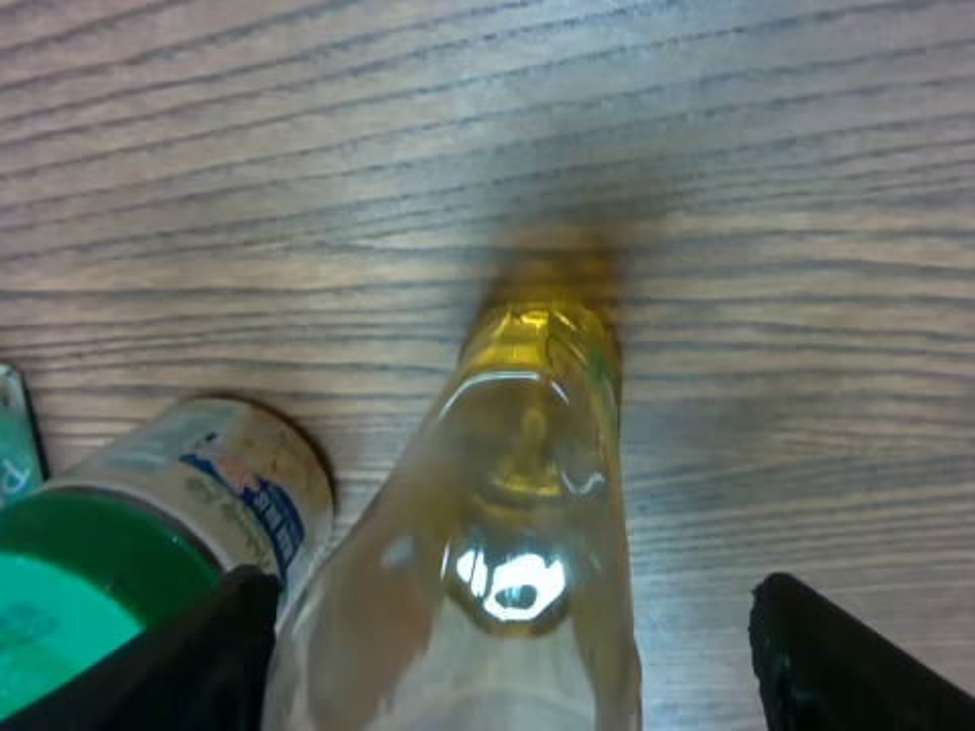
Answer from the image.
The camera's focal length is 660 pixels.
Whether the green lid is to the gripper's right.
no
